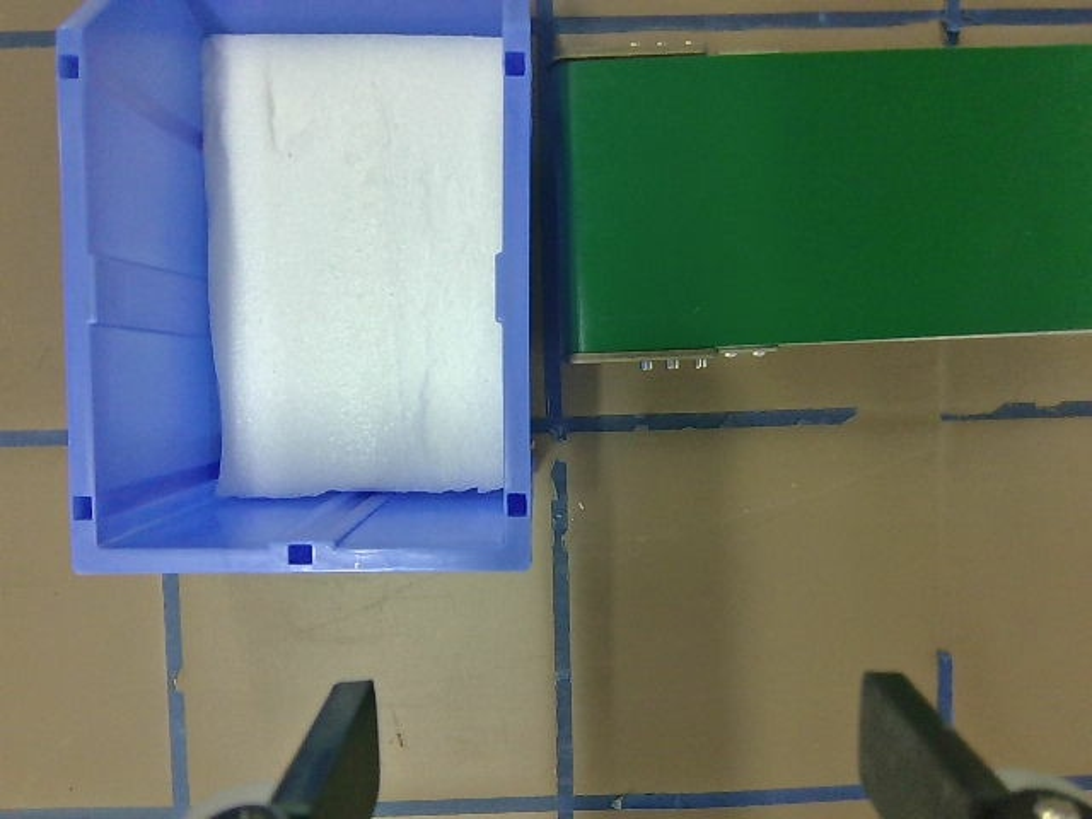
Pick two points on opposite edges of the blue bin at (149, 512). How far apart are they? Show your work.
Physical size ≈ 20.1 cm
Opposite edges: (65, 286), (528, 286)
Size in pixels = 528 − 65 = 463 px
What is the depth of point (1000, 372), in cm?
48.7
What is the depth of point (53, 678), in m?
0.488
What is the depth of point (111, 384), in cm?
36.0
